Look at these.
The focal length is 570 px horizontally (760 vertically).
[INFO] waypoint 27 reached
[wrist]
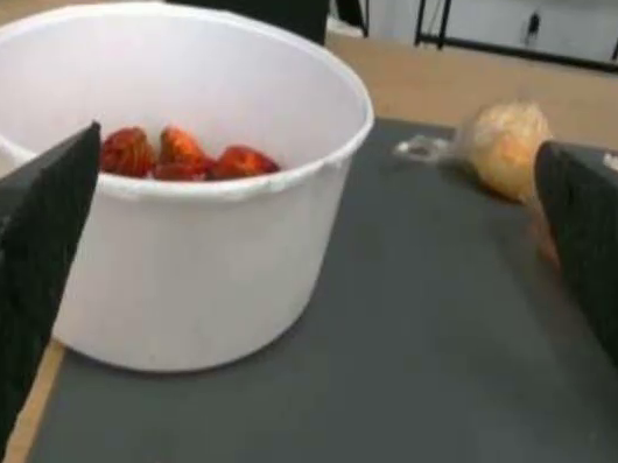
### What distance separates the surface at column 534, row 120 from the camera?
About 47.9 centimeters.

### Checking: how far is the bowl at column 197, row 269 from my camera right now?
About 25.3 centimeters.

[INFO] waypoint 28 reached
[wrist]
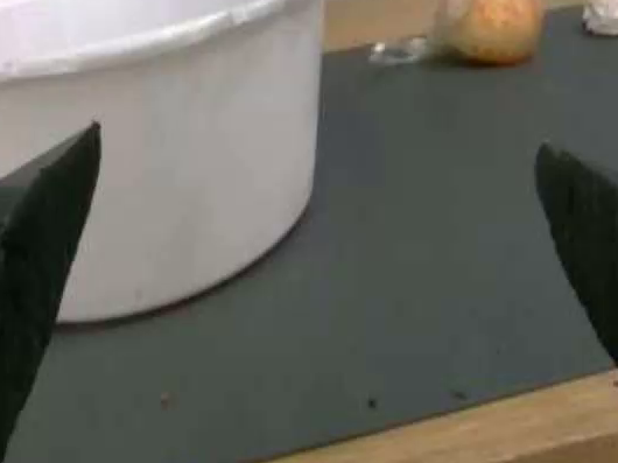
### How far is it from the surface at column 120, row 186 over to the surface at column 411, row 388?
About 11.6 centimeters.

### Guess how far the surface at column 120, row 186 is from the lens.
About 20.5 centimeters.

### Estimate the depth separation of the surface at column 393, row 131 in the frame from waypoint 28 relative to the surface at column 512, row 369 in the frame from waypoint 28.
About 16.5 centimeters.

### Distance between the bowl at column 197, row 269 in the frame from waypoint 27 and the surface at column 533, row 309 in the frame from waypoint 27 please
About 23.2 centimeters.

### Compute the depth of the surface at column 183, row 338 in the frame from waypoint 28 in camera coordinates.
About 22.6 centimeters.

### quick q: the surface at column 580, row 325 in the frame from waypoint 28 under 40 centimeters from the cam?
Yes.

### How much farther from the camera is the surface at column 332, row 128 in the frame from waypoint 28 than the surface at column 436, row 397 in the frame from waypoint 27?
6.7 centimeters.

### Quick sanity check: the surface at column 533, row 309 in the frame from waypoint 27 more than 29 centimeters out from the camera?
Yes.

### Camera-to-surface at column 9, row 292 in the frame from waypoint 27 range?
About 8.7 centimeters.

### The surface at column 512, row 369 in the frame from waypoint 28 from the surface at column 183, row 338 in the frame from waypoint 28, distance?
About 12.1 centimeters.

